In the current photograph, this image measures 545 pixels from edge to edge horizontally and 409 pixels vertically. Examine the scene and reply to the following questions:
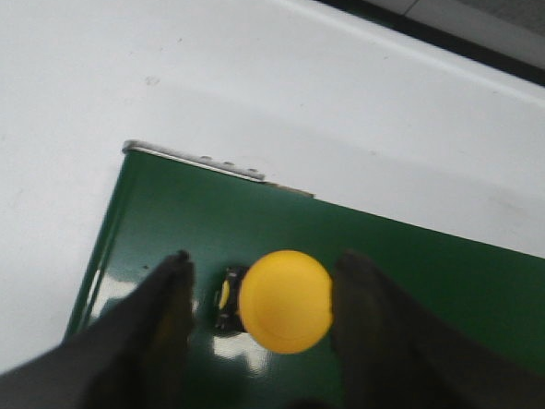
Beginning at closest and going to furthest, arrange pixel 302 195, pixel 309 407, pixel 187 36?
1. pixel 309 407
2. pixel 302 195
3. pixel 187 36

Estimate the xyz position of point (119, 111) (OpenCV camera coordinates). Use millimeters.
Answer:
(-106, -65, 310)

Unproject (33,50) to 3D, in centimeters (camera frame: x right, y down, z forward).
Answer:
(-16.3, -10.5, 30.4)

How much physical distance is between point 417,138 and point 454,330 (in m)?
0.306

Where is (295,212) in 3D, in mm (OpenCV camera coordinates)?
(13, 5, 257)

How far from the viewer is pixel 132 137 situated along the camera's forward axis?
308 mm

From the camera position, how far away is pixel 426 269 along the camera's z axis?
0.272 metres

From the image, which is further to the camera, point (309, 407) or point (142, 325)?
point (309, 407)

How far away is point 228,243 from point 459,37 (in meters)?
0.292

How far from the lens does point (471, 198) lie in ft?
1.210

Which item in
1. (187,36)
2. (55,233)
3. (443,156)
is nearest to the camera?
(55,233)

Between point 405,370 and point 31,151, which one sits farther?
point 31,151

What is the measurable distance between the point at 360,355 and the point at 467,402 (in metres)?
0.042

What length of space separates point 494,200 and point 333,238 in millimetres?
187

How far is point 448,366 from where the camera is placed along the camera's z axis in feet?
0.236

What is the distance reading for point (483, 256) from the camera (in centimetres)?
28.3

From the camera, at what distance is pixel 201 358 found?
230mm

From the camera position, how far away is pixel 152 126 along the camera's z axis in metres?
0.314

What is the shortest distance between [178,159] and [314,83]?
158mm

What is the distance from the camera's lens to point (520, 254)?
290 mm

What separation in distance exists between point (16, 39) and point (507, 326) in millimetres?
366

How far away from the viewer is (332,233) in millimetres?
261
